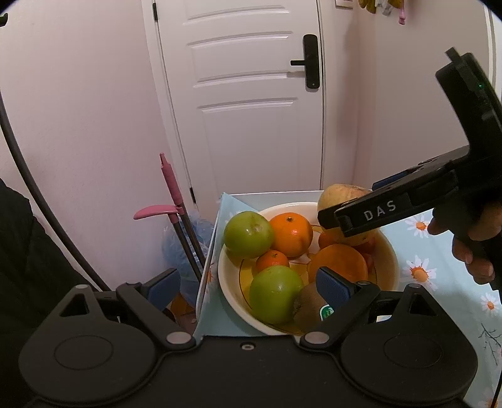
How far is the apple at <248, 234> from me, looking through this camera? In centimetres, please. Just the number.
23.4
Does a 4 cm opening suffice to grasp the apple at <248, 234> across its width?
No.
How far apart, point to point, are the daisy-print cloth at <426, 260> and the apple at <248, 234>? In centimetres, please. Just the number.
24.9
